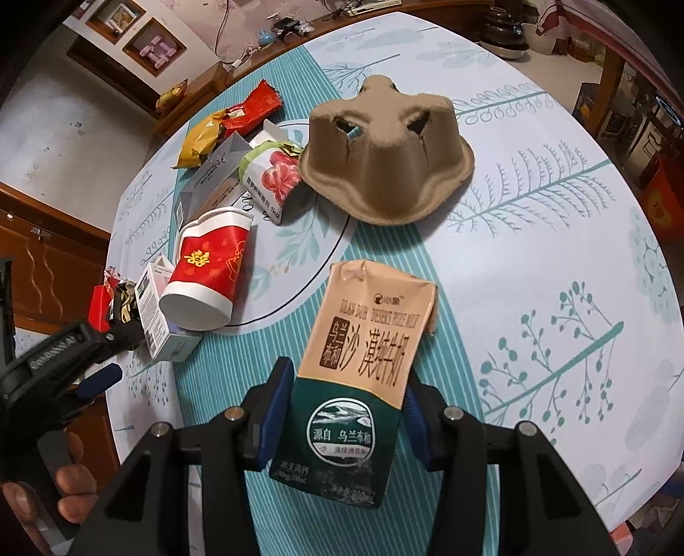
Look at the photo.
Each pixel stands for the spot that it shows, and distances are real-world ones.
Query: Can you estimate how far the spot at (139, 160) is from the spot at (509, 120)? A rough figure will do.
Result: 122 in.
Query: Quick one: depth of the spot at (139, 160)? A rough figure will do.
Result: 72 in.
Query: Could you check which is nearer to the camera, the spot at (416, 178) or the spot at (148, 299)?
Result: The spot at (416, 178).
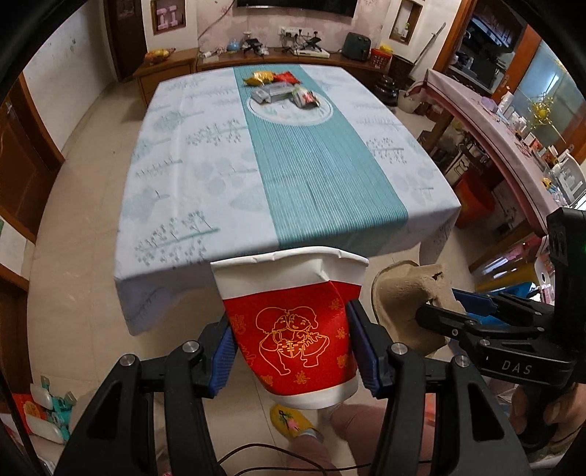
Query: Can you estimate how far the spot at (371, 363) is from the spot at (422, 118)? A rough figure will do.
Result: 106 in.
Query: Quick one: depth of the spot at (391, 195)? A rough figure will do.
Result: 14 in.
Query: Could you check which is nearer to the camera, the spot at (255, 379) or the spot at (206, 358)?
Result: The spot at (206, 358).
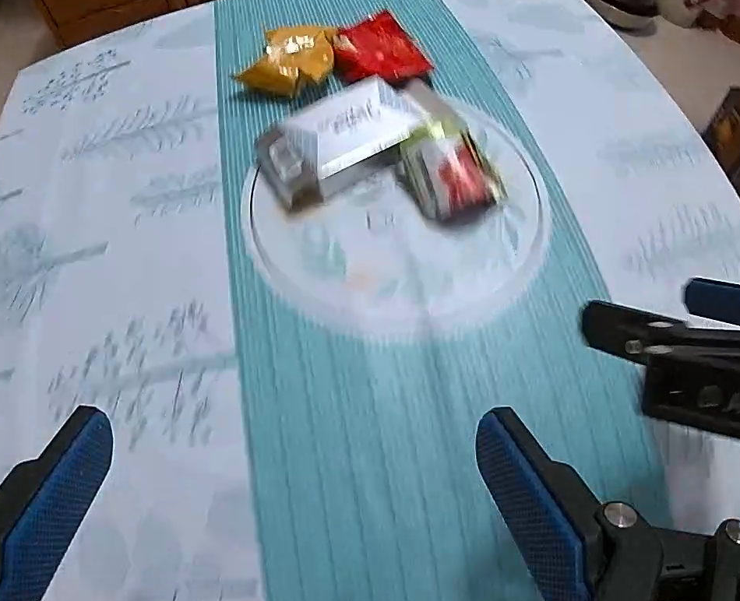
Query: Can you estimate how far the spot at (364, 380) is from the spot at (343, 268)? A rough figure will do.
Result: 3 in.
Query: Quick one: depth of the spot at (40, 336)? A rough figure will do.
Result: 10 in.
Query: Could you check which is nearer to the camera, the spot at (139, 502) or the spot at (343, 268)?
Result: The spot at (139, 502).
